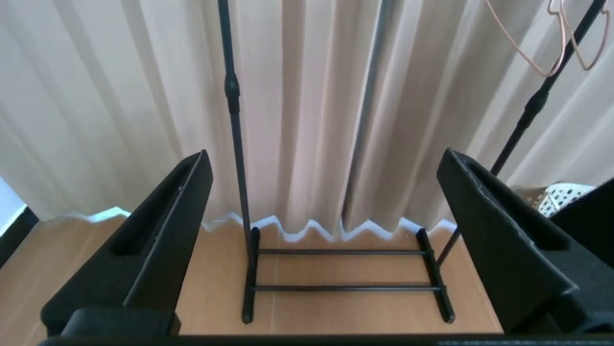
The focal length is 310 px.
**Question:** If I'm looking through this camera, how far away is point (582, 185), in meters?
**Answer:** Its depth is about 1.285 meters.

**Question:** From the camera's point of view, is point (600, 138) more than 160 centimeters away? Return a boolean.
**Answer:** false

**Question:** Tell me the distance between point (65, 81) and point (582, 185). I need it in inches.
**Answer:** It's about 76.4 inches.

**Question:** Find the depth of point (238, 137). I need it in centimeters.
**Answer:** The depth is 81.9 centimeters.

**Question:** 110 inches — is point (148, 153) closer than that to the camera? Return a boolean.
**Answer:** true

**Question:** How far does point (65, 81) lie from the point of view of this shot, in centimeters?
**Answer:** Roughly 95.9 centimeters.

